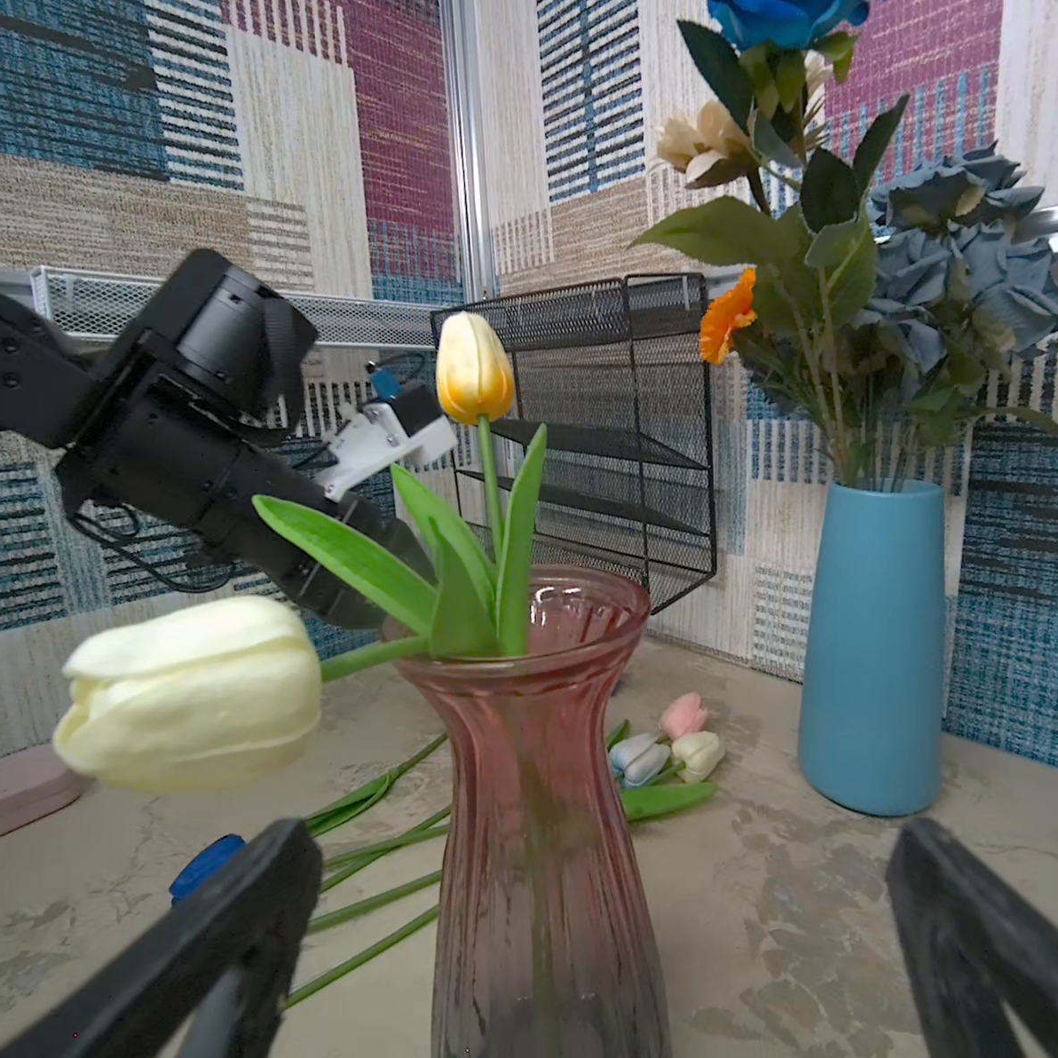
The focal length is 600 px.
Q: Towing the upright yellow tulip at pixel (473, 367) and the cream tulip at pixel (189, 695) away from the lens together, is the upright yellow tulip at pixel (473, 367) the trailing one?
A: no
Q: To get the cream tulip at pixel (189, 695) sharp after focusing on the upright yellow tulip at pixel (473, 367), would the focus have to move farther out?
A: no
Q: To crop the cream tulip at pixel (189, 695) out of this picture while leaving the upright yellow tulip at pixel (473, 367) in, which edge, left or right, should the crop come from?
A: left
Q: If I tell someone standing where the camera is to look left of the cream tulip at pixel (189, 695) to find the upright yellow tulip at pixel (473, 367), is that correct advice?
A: no
